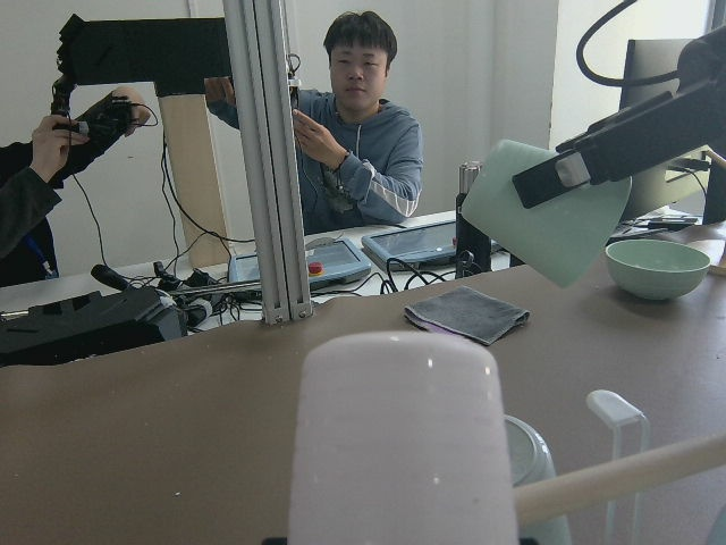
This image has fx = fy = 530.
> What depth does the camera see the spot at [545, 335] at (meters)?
0.666 m, roughly.
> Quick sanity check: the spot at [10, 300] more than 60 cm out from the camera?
yep
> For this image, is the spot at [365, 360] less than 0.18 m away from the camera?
yep
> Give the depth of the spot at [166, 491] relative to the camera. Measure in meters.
That's 0.451 m.
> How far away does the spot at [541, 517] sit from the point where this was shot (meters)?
Looks like 0.203 m.
